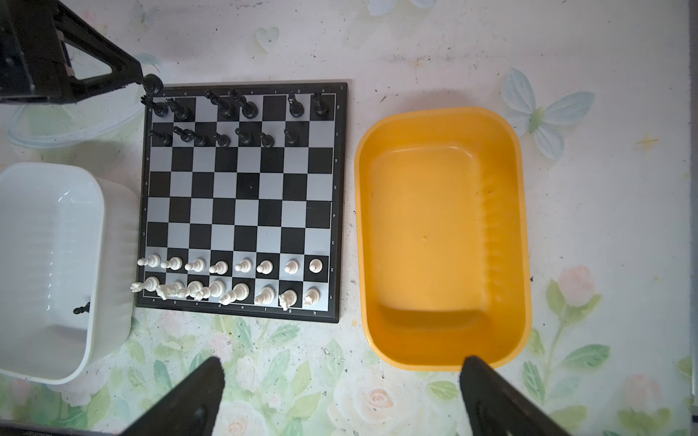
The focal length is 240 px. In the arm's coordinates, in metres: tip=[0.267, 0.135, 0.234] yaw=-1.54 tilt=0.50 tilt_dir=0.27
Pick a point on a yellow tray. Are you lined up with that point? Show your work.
Yellow tray: at (440, 174)
Spot straight below the gripper: (359, 285)
Offset right in the image ≈ 0.099 m
Offset up in the image ≈ 0.118 m
Image right, in the arm's axes = (cos(yaw), sin(yaw)) = (cos(-1.54), sin(-1.54)) = (0.031, -1.000)
Image up, in the arm's axes = (-sin(yaw), cos(yaw)) = (1.000, 0.031)
Move = offset right × image right + offset up × image up = 0.099 × (0.031, -1.000) + 0.118 × (1.000, 0.031) = (0.121, -0.095) m
New position = tip + move = (0.267, 0.135) + (0.121, -0.095) = (0.388, 0.040) m
Distance to move = √(0.121² + (-0.095)²) = 0.154 m
Lined up (within 0.02 m)? 0.154 ≥ 0.02, so no
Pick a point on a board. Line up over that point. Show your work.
Board: at (236, 202)
Spot straight below the gripper: (359, 285)
Offset right in the image ≈ -0.163 m
Offset up in the image ≈ 0.090 m
Image right, in the arm's axes = (cos(yaw), sin(yaw)) = (cos(-1.54), sin(-1.54)) = (0.031, -1.000)
Image up, in the arm's axes = (-sin(yaw), cos(yaw)) = (1.000, 0.031)
Move = offset right × image right + offset up × image up = -0.163 × (0.031, -1.000) + 0.090 × (1.000, 0.031) = (0.085, 0.166) m
New position = tip + move = (0.267, 0.135) + (0.085, 0.166) = (0.352, 0.301) m
Distance to move = √(0.085² + 0.166²) = 0.186 m
Already lined up (within 0.02 m)? 0.186 ≥ 0.02, so no
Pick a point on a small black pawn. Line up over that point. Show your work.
Small black pawn: at (158, 108)
Spot straight below the gripper: (359, 285)
Offset right in the image ≈ -0.267 m
Offset up in the image ≈ 0.209 m
Image right, in the arm's axes = (cos(yaw), sin(yaw)) = (cos(-1.54), sin(-1.54)) = (0.031, -1.000)
Image up, in the arm's axes = (-sin(yaw), cos(yaw)) = (1.000, 0.031)
Move = offset right × image right + offset up × image up = -0.267 × (0.031, -1.000) + 0.209 × (1.000, 0.031) = (0.201, 0.273) m
New position = tip + move = (0.267, 0.135) + (0.201, 0.273) = (0.468, 0.408) m
Distance to move = √(0.201² + 0.273²) = 0.339 m
Already lined up (within 0.02 m)? 0.339 ≥ 0.02, so no
